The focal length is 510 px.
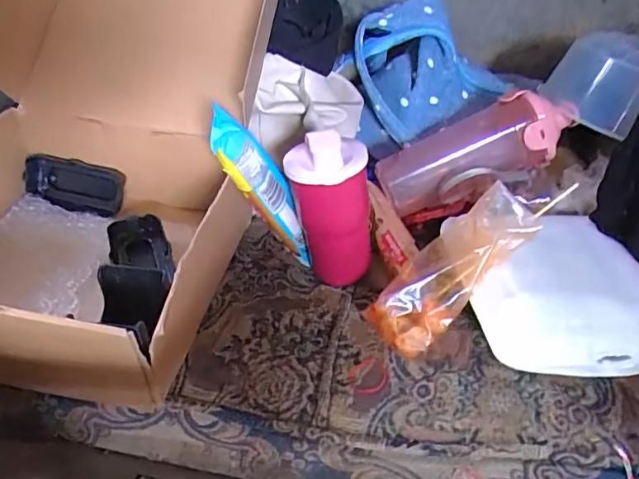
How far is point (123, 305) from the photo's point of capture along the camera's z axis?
412mm

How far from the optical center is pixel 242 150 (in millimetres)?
443

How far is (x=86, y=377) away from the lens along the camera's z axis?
14.61 inches

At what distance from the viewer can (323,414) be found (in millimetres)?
397

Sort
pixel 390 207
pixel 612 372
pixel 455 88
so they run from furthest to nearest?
pixel 455 88, pixel 390 207, pixel 612 372

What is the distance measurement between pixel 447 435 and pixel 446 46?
17.08 inches

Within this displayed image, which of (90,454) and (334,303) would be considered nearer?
(90,454)

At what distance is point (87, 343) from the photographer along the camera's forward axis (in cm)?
33.9

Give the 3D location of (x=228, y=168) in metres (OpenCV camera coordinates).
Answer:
(-0.079, -0.061, 0.444)

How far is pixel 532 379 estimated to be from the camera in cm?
43.5

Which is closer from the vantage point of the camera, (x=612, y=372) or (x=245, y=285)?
(x=612, y=372)

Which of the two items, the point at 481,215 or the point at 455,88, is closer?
the point at 481,215

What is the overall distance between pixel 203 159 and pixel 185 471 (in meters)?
0.285

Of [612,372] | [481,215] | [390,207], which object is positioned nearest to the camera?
[612,372]

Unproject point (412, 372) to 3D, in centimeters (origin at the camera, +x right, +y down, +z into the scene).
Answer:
(7.8, 11.1, 42.9)

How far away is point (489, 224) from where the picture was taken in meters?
0.443

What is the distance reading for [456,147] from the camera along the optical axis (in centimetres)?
56.0

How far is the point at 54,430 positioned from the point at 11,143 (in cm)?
31.6

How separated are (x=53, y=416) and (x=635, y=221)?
1.746 feet

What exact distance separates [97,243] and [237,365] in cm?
20.5

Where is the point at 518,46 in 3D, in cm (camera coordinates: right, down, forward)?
(30.3, -29.3, 78.0)

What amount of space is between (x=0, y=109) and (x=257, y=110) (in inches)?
11.24

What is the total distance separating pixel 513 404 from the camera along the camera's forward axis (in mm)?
414
